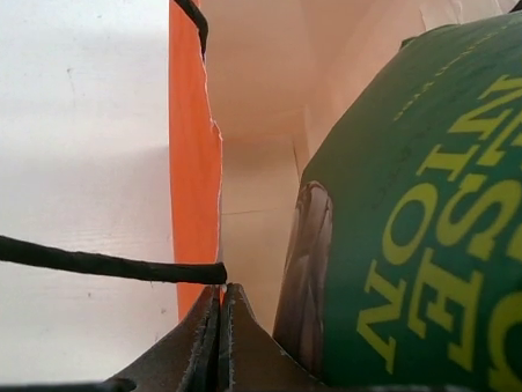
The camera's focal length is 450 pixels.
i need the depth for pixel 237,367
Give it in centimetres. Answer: 8 centimetres
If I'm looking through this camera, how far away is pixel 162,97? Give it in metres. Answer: 0.41 metres
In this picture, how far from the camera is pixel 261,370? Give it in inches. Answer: 3 inches
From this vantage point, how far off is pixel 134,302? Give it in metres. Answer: 0.36 metres
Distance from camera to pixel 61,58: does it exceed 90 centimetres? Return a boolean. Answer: false
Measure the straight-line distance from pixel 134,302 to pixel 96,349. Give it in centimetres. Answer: 5 centimetres
